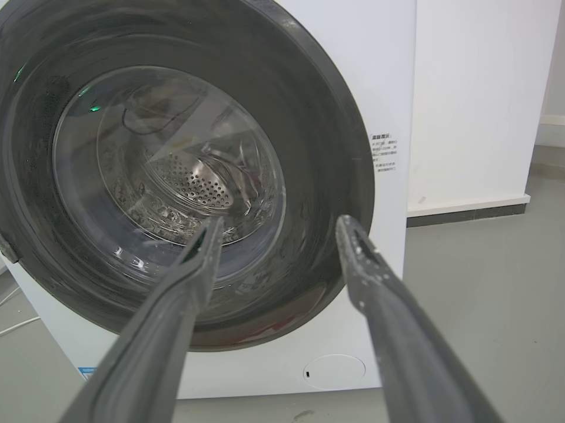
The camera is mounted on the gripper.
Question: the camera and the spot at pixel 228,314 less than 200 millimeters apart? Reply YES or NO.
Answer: NO.

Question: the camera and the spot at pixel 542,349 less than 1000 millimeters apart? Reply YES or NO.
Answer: YES.

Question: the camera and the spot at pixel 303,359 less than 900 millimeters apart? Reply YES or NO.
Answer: YES.

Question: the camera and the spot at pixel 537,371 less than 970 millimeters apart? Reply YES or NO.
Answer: YES.

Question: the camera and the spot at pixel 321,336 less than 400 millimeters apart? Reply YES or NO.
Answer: NO.

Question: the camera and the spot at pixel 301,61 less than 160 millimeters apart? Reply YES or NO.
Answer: NO.

